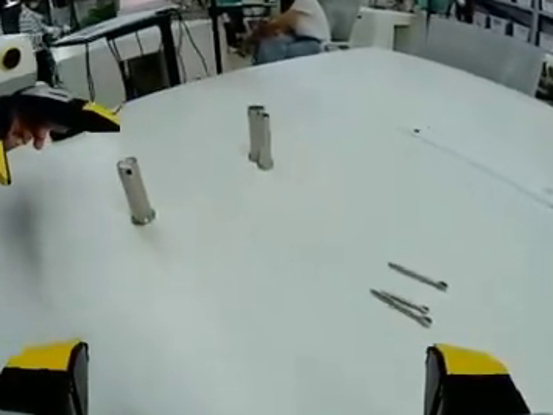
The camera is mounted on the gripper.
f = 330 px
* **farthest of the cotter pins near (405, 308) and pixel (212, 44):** pixel (212, 44)
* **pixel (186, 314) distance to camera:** 22 cm
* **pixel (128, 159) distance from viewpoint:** 27 cm
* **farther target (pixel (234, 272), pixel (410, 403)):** pixel (234, 272)
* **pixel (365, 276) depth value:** 24 cm
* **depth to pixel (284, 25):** 204 cm
